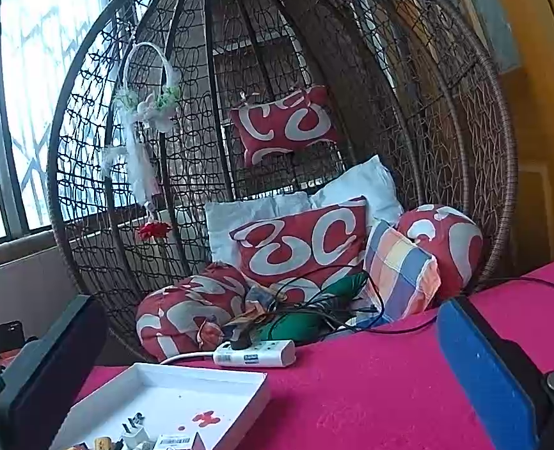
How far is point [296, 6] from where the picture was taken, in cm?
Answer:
About 101.5 centimeters.
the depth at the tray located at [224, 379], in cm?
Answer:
About 53.1 centimeters.
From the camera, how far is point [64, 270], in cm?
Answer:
About 92.4 centimeters.
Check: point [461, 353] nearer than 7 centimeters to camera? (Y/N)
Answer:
N.
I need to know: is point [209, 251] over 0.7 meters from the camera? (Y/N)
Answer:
Y.
